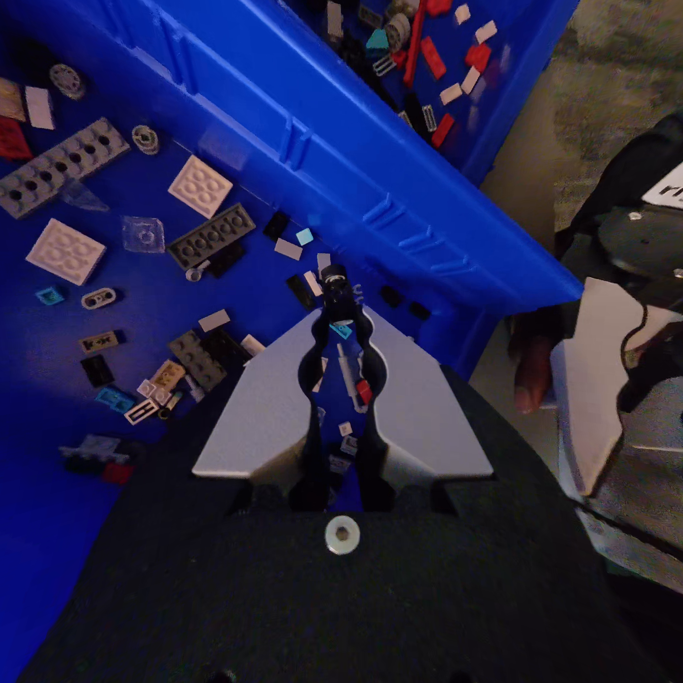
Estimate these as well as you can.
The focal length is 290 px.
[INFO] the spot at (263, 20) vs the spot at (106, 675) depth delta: 1.6 inches
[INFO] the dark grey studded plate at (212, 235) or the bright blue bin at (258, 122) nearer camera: the bright blue bin
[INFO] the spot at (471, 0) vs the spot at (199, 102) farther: the spot at (471, 0)
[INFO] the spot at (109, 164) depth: 5.8 inches
